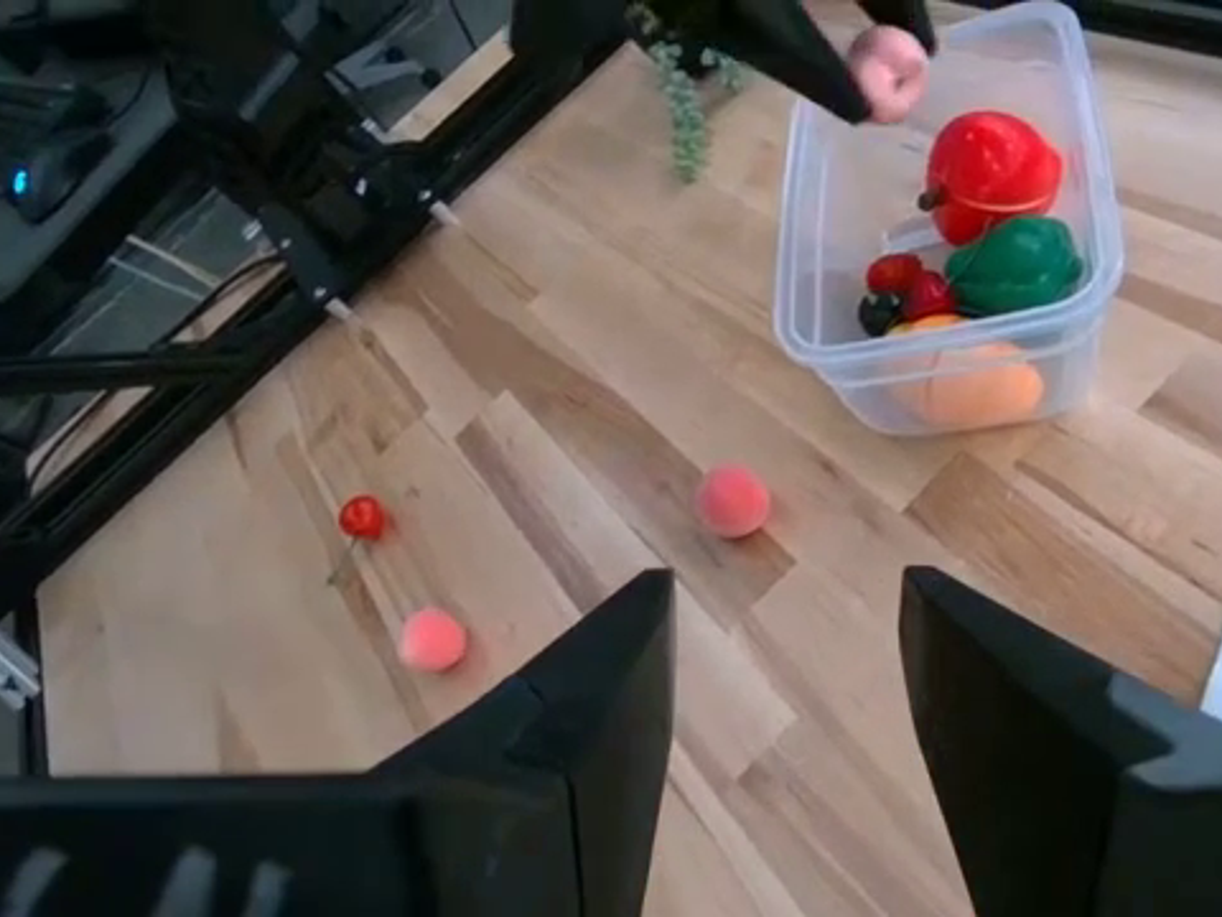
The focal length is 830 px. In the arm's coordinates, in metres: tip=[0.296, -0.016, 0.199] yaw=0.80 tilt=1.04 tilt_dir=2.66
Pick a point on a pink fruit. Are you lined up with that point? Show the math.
Pink fruit: pixel (734, 503)
Spot straight below the gripper: (1048, 862)
Gap right in the picture ≈ -0.097 m
Gap up in the picture ≈ 0.146 m
Picture right, in the arm's axes = (cos(yaw), sin(yaw)) = (cos(0.80), sin(0.80)) = (0.697, 0.717)
Picture up, in the arm's axes = (-sin(yaw), cos(yaw)) = (-0.717, 0.697)
Move = gap right × picture right + gap up × picture up = -0.097 × (0.697, 0.717) + 0.146 × (-0.717, 0.697) = (-0.172, 0.032) m
New position = tip + move = (0.296, -0.016) + (-0.172, 0.032) = (0.124, 0.016) m
Distance to move = √((-0.172)² + 0.032²) = 0.175 m
Lined up (within 0.02 m)? 0.175 ≥ 0.02, so no
